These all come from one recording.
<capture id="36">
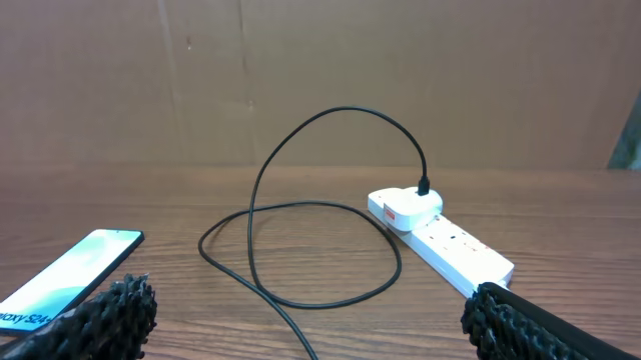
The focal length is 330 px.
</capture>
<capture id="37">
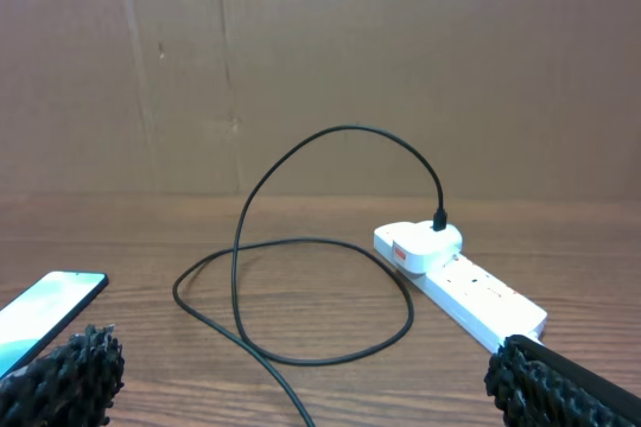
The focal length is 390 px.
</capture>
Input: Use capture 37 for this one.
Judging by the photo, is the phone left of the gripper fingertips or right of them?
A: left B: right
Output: A
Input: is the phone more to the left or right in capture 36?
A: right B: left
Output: B
